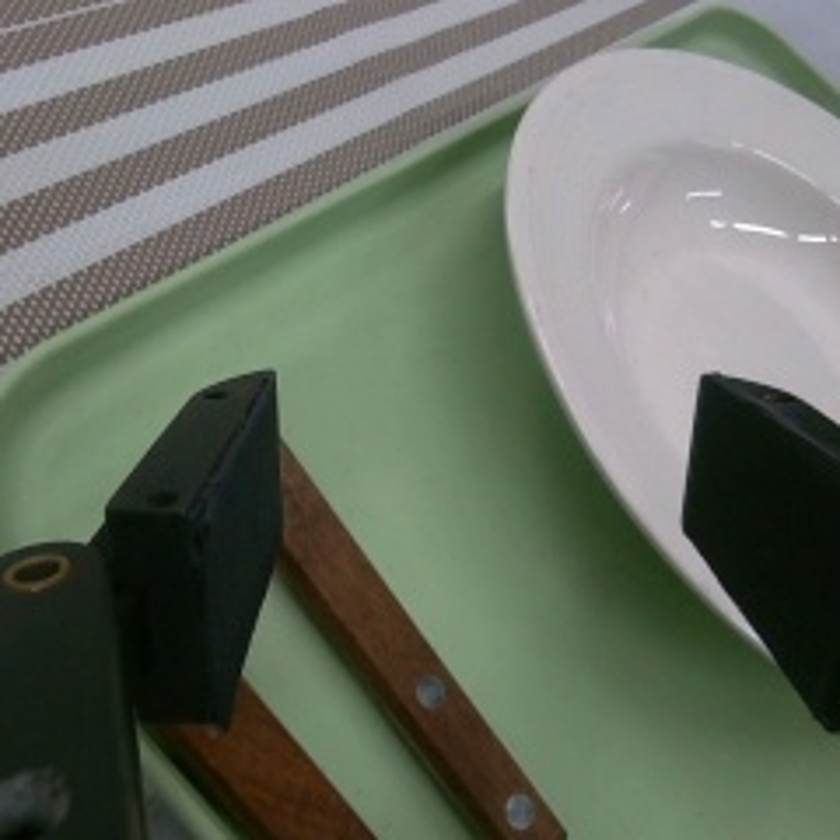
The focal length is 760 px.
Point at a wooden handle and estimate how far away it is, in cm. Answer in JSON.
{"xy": [334, 579], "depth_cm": 14.7}
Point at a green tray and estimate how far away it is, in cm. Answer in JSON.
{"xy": [663, 740], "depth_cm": 17.2}
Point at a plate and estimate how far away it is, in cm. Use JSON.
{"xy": [736, 250], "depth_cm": 25.5}
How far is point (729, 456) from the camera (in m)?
0.095
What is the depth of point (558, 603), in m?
0.177
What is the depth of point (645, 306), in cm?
22.7
